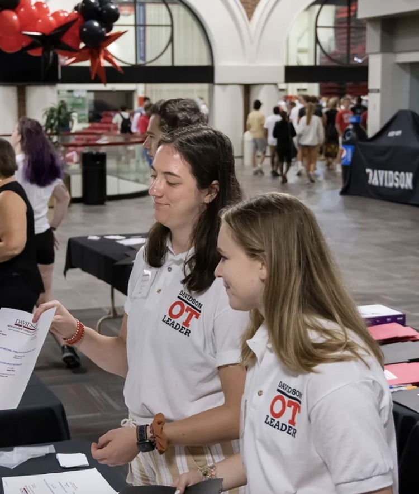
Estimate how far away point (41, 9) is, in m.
11.504
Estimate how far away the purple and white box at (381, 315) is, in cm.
374.6
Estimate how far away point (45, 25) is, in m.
11.312
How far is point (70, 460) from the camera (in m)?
2.338
